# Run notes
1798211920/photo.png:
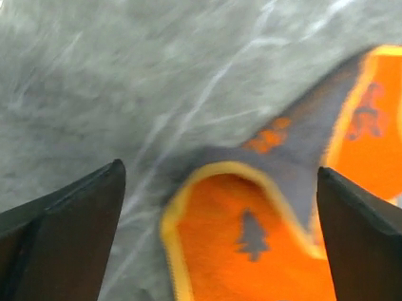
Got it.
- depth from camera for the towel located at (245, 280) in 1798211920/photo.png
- 25 cm.
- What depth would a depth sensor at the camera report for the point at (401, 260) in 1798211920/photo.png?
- I'd estimate 7 cm.
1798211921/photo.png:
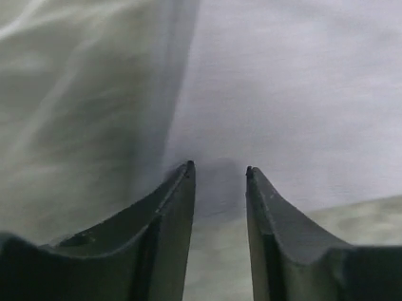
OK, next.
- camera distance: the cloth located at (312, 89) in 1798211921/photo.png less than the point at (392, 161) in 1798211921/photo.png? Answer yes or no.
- Yes
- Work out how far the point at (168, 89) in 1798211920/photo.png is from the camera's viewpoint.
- 20 cm or so.
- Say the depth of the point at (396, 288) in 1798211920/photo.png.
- Maybe 7 cm.
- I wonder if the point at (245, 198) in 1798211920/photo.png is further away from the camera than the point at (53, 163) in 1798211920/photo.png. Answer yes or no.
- Yes
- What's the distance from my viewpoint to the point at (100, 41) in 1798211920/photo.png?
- The camera is 18 cm from the point at (100, 41) in 1798211920/photo.png.
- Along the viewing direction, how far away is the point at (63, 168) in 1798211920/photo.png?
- It's about 18 cm away.
